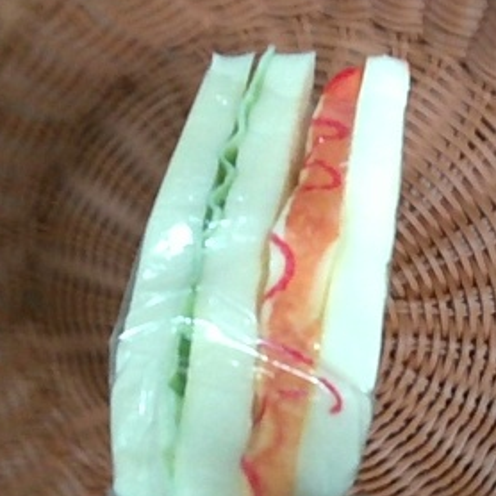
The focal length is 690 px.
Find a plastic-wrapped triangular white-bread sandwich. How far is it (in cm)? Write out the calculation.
Location: (248, 339)
Edges: (113, 339), (377, 371)
Size in the image = √((377 − 113)² + (371 − 339)²) = 266 px
Real size ≈ 4.9 cm
Depth = focal length × real size ÷ size in the image = 690 × 4.9 ÷ 266 = 12.7 cm
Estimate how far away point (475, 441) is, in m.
0.258
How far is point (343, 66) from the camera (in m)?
0.241
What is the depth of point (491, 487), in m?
0.264
